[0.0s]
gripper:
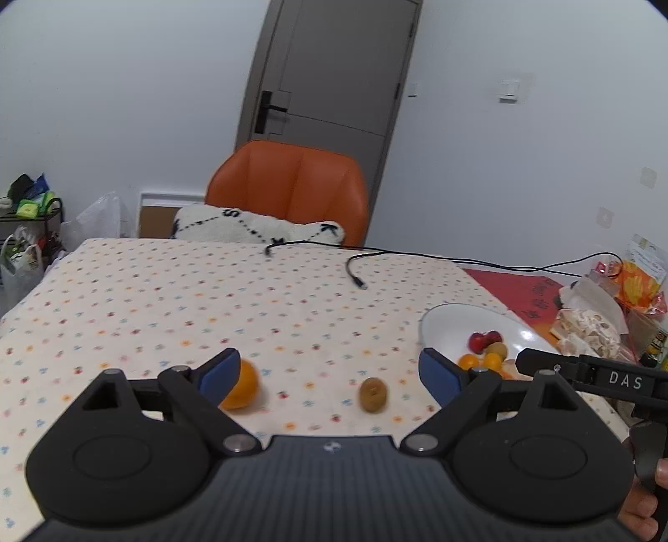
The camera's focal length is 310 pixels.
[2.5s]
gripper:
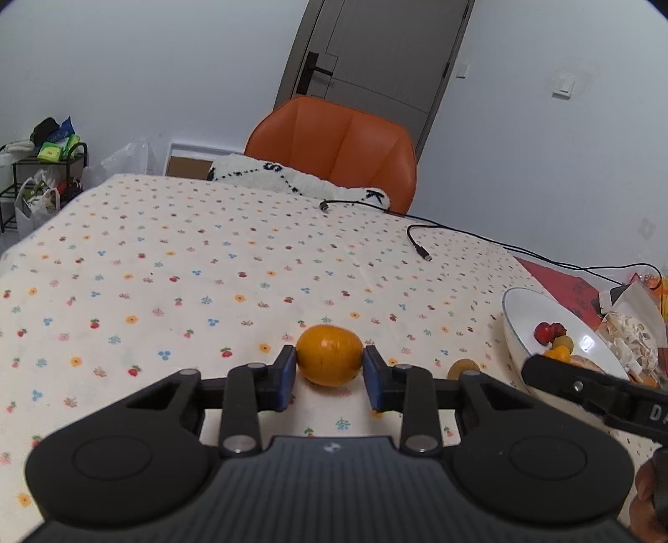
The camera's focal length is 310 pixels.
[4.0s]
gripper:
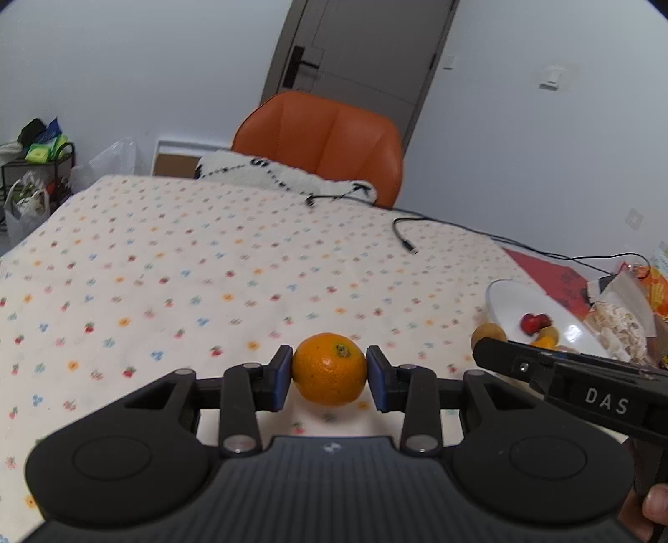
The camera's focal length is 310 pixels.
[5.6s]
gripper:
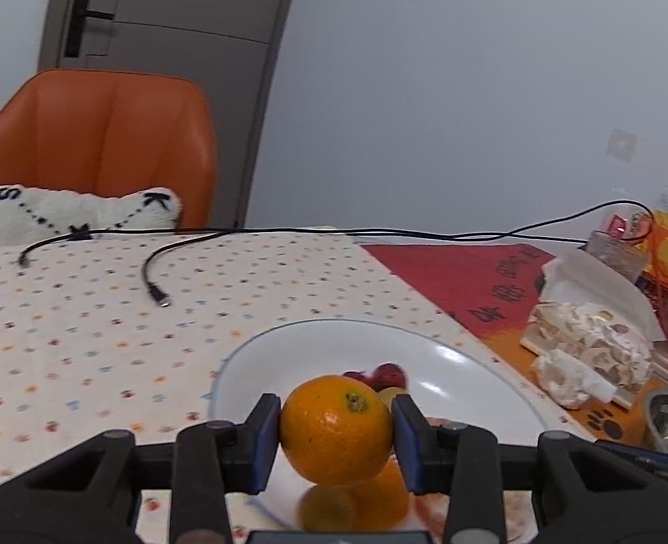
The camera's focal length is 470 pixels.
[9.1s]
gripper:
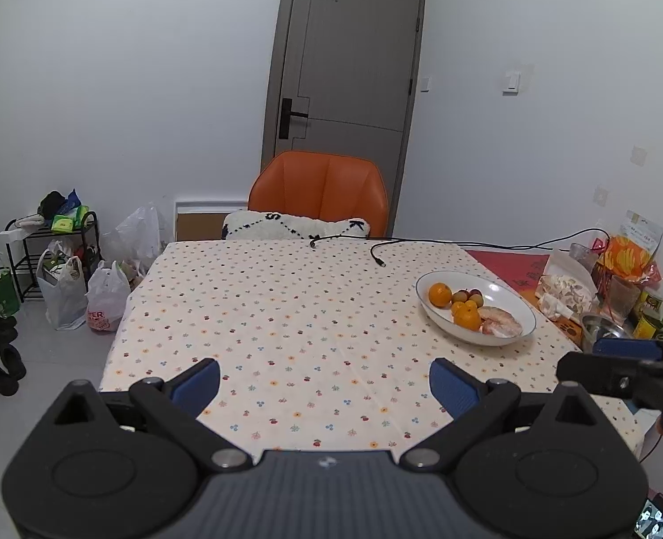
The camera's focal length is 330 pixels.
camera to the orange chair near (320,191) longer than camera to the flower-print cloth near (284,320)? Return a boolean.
True
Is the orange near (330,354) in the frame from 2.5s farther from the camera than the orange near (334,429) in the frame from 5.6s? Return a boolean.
True
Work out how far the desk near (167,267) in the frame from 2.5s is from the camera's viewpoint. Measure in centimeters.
21.9
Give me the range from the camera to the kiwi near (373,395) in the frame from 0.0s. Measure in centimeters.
22.9
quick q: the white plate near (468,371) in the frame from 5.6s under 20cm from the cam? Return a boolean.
False
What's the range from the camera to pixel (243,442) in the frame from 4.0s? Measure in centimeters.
6.0
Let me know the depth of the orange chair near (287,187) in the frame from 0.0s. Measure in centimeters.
90.7
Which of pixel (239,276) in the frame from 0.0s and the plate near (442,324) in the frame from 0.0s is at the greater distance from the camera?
pixel (239,276) in the frame from 0.0s
